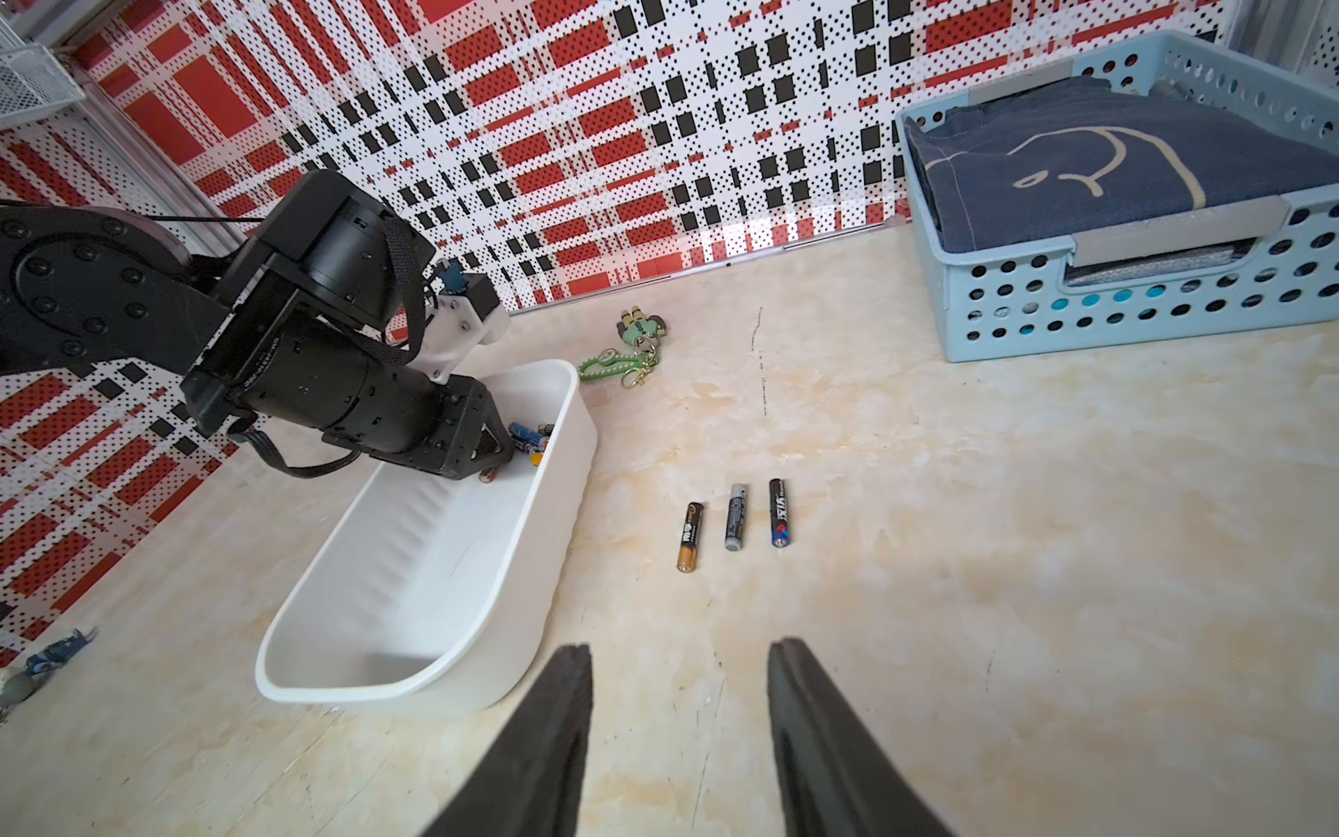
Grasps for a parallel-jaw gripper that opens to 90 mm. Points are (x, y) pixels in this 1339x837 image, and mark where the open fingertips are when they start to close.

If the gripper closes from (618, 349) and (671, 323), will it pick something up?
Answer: Yes

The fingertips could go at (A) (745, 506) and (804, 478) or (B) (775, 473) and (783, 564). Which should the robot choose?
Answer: B

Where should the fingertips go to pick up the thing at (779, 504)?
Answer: [[755, 518], [806, 511]]

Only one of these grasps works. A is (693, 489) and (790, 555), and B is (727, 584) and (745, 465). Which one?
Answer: B

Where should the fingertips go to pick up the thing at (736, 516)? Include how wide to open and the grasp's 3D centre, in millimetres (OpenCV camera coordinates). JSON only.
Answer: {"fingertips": [[714, 520], [760, 520]], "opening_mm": 30, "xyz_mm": [40, 64, 300]}

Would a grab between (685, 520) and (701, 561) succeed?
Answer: No

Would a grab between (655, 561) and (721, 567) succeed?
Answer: Yes

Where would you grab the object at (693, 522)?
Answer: [[669, 539], [716, 540]]

